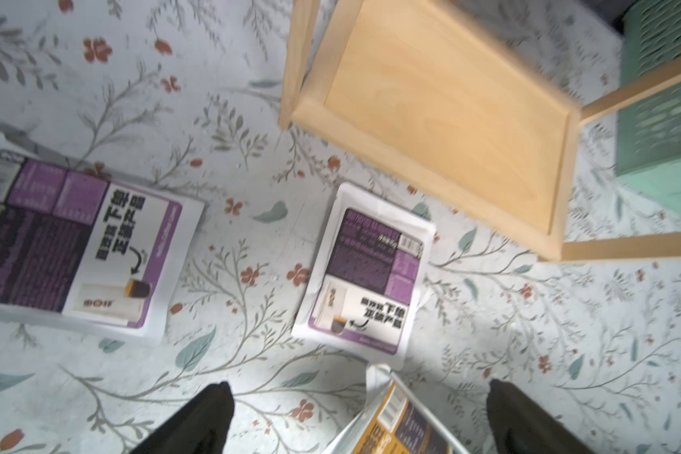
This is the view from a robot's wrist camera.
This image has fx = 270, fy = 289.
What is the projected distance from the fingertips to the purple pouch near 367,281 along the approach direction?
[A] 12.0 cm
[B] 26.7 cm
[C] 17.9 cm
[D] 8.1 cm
[A] 12.0 cm
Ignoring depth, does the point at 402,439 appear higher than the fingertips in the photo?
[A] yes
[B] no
[B] no
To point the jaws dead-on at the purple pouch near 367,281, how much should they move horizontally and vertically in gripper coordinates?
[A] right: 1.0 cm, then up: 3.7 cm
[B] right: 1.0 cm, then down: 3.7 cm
[B] right: 1.0 cm, then down: 3.7 cm
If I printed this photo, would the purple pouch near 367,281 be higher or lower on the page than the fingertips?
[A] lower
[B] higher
[B] higher
